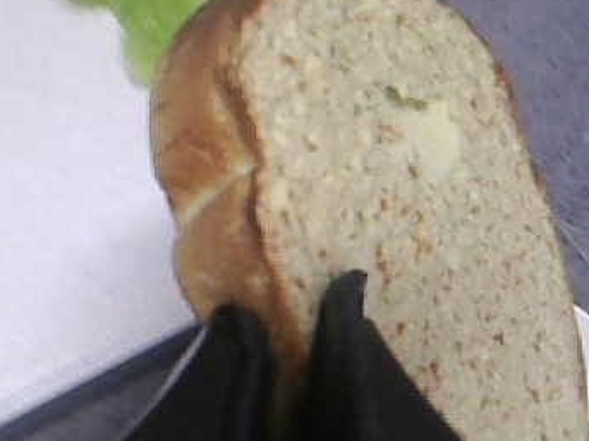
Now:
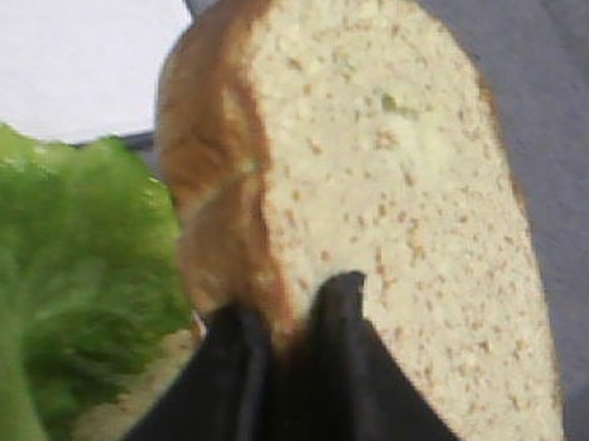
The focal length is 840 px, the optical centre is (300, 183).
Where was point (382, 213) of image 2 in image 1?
moved
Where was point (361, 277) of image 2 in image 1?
moved
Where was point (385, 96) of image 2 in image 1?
moved
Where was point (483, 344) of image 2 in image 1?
moved
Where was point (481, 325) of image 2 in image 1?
moved
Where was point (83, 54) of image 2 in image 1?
hidden
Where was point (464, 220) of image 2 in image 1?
moved
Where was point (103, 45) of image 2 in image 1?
hidden
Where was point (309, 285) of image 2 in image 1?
moved
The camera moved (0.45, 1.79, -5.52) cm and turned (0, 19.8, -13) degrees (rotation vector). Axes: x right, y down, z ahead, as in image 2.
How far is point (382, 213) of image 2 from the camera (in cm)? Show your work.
Same point in image 1: it moved, so can't triangulate
Depth ~ 14.0 cm
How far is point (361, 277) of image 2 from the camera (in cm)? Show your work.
Same point in image 1: it moved, so can't triangulate
Depth ~ 13.0 cm
